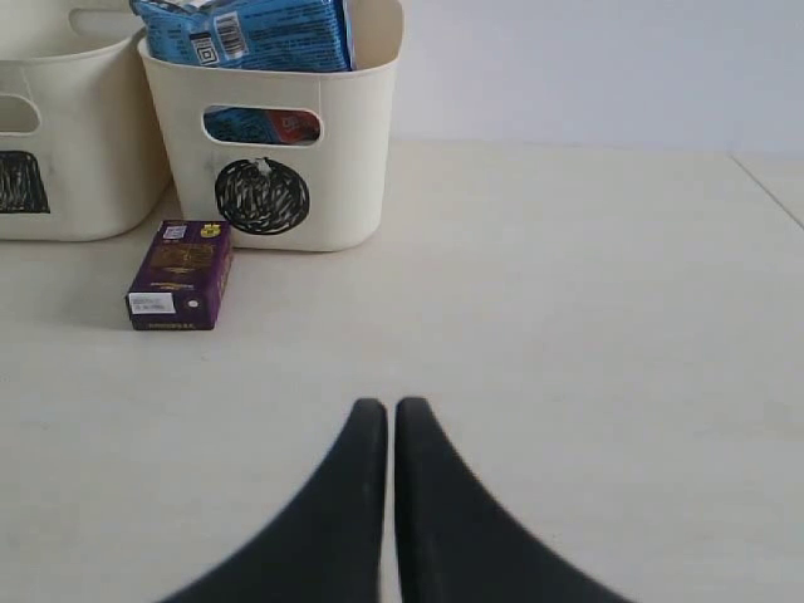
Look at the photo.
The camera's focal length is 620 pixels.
### How far forward, along the gripper's axis, is the circle bin at x=317, y=194 from the tips of the jaws (cm)?
33.1

### Give me the side offset to the circle bin at x=317, y=194, measured from the fingertips. Answer in cm. Use signs: + is right.
-5.4

### How far is the dark purple carton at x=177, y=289 from the end effector fingertips (cm)?
29.9

